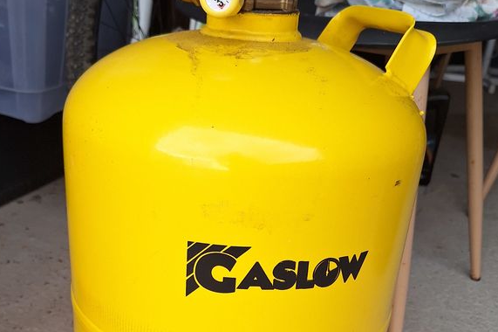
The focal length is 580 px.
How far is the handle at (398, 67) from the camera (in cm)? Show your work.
Edges: (335, 15), (429, 67)
True span ~ 9.6 cm
Apparent span = sqrt((429 - 335)**2 + (67 - 15)**2) = 107 px
Depth = focal length * true span / apparent span = 580 * 9.6 / 107 = 52.0 cm
